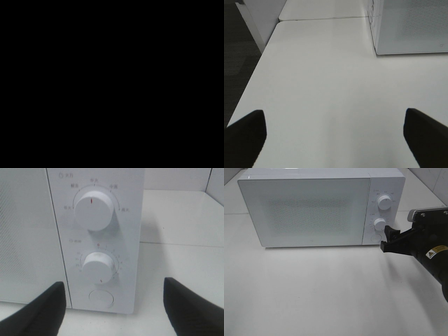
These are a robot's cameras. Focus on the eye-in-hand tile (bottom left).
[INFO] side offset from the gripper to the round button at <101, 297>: left 13 millimetres
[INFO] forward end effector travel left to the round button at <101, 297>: 102 millimetres
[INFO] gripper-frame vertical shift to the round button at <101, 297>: down 83 millimetres
